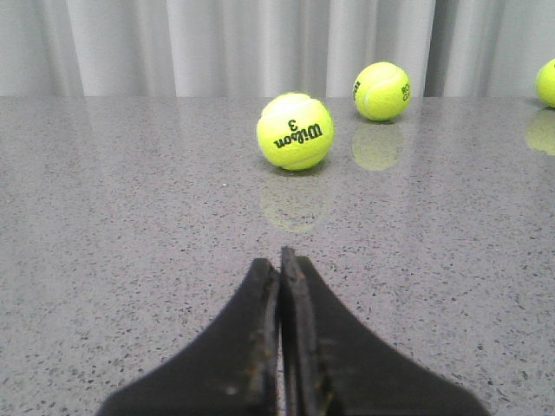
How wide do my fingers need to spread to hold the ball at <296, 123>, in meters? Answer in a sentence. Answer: The true width of the ball at <296, 123> is 0.065 m.
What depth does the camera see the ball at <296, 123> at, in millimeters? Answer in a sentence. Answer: From where the picture was taken, the ball at <296, 123> is about 349 mm away.
